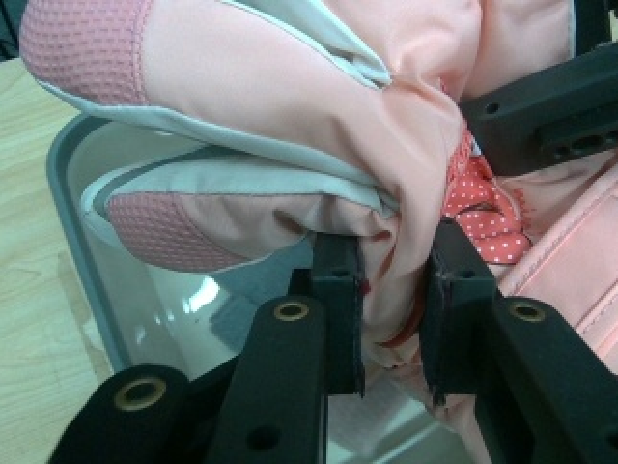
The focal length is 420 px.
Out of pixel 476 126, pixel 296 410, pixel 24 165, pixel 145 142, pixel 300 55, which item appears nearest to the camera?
pixel 296 410

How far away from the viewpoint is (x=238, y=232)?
7.7 cm

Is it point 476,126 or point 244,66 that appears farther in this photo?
point 476,126

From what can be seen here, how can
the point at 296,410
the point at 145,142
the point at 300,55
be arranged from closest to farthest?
the point at 296,410
the point at 300,55
the point at 145,142

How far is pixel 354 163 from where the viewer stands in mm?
74

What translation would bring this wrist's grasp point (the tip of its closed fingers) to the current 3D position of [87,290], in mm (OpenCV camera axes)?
(-123, 20, 93)

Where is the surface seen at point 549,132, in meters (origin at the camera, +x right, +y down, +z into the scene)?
(0.051, -0.021, 0.084)

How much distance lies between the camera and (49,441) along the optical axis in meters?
0.26

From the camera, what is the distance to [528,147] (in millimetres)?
96

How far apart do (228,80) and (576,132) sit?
0.07 m

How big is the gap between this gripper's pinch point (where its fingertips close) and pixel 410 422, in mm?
184

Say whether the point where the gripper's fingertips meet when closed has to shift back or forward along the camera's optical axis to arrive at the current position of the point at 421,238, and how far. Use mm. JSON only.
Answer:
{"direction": "back", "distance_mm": 36}

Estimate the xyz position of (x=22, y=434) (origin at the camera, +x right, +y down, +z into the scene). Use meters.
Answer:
(-0.170, 0.120, 0.264)

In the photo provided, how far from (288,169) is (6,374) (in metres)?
0.29

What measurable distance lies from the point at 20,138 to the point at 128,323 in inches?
8.59

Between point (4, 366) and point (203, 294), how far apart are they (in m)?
0.13

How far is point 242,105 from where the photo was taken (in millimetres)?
70

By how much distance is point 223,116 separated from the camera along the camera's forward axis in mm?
71

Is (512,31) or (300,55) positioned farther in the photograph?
(512,31)

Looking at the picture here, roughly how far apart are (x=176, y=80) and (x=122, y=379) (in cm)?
4.5

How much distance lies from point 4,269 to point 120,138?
0.431ft

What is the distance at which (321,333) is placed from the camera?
2.55 inches

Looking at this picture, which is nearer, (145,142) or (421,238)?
(421,238)

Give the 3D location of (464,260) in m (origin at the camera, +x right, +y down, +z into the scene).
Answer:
(0.029, 0.005, 0.075)

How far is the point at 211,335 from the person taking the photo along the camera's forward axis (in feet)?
0.91

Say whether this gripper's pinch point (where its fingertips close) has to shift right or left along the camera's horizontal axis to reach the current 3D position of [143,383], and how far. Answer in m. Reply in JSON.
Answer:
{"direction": "left", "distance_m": 0.041}

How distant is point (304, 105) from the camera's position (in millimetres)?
71
